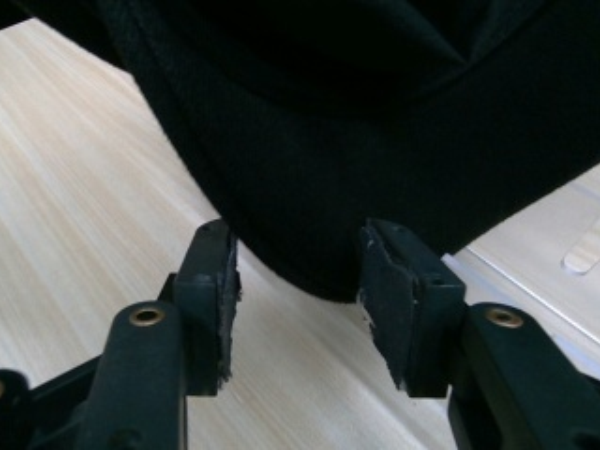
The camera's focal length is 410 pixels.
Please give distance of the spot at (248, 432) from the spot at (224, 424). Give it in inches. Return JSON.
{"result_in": 0.4}
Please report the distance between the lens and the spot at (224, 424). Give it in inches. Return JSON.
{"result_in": 6.9}
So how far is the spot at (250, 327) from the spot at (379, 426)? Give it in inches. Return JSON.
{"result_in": 2.9}
